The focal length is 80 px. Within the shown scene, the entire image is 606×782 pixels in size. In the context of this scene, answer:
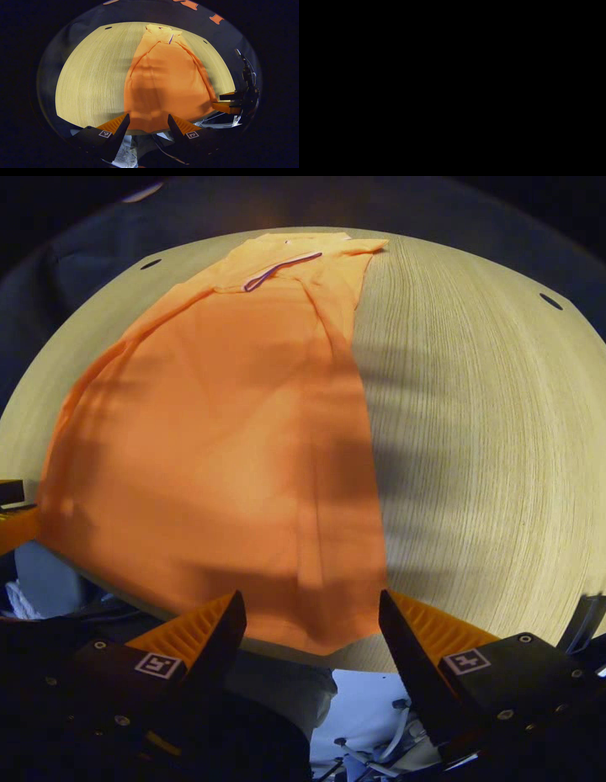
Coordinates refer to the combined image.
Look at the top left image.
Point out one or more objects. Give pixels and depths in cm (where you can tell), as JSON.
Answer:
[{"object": "table", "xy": [93, 77], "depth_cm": 18.9}, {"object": "shirt", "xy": [163, 84], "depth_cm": 21.0}, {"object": "collar", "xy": [155, 28]}]

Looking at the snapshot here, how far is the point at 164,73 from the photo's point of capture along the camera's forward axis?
22.4cm

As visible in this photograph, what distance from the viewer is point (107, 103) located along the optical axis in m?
0.172

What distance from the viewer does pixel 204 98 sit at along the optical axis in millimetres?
213

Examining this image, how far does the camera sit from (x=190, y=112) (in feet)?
0.621

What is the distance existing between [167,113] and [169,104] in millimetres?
29

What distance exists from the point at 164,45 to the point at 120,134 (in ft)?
1.186

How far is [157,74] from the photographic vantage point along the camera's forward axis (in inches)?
8.62

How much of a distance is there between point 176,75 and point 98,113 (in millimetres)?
269

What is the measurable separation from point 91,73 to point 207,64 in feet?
1.702

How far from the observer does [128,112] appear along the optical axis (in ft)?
0.555

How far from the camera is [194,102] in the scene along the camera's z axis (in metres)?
0.203

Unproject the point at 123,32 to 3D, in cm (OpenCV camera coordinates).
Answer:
(-15.2, -34.7, 30.1)

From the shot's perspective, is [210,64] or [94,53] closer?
[94,53]

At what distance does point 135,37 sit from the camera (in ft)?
0.935

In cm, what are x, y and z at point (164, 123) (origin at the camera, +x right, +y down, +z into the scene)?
(3.9, 11.5, 17.1)

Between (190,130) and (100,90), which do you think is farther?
(100,90)

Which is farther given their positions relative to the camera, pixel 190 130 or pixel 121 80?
pixel 121 80
